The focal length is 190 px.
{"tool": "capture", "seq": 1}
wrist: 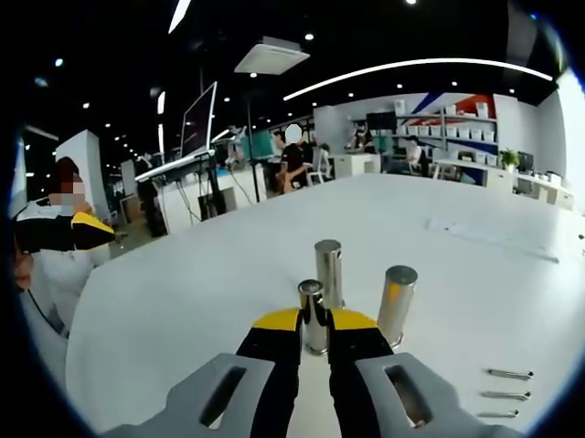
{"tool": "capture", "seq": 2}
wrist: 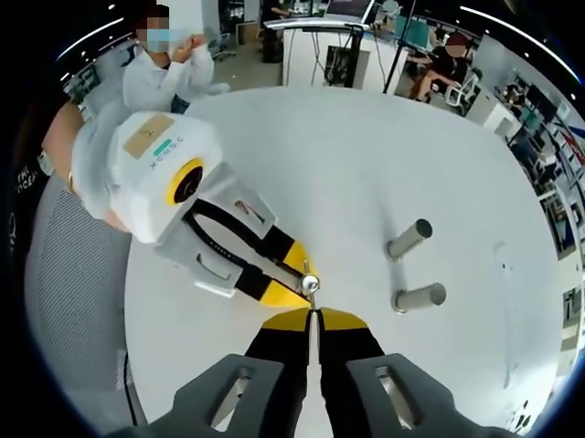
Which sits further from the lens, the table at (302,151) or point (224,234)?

The table at (302,151).

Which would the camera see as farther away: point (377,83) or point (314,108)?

Point (377,83).

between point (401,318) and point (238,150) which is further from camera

Point (238,150).

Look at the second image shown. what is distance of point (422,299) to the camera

13.2 cm.

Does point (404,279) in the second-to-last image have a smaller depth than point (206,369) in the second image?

Yes.

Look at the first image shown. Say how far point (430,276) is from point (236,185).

195.3 cm.

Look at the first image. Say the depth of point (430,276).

17.5 cm.

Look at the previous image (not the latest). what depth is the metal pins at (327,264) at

13.6 cm.

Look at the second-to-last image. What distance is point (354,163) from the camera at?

308.7 cm.

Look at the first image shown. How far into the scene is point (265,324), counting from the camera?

8.2 cm.

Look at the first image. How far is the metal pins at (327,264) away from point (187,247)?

28.8 cm.

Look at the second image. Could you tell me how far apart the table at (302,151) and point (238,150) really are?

9.6 cm.

